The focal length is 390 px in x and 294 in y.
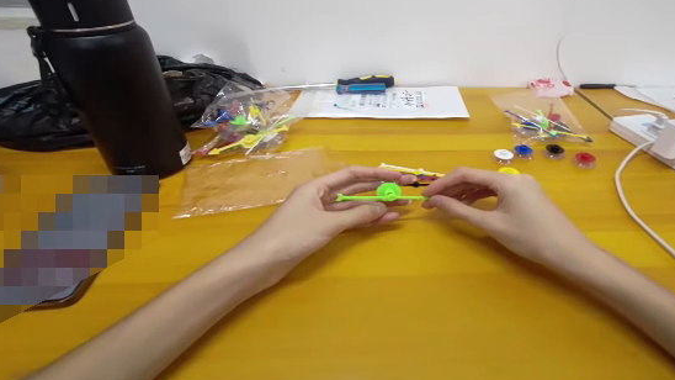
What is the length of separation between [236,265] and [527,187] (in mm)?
235

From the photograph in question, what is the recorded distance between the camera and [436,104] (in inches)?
23.71

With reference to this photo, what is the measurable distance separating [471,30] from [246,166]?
45.4 cm

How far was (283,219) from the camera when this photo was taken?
0.35 m

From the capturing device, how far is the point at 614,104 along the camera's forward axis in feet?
1.94

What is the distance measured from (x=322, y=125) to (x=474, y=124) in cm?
23.0

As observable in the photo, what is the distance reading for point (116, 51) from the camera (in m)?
0.36

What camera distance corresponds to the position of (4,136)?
0.55 m

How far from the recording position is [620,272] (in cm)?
28.9

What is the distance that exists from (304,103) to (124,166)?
0.878ft

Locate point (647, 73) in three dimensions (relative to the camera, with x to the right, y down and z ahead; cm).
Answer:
(56.5, -26.0, 59.3)

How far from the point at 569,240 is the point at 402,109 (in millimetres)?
368

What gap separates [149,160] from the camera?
47.0 cm

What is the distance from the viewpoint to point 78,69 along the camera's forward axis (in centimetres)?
37.1

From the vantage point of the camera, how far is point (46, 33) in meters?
0.34

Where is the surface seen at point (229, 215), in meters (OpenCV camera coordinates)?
(-0.102, 0.027, 0.438)

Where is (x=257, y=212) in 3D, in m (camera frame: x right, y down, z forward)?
(-0.077, 0.024, 0.441)
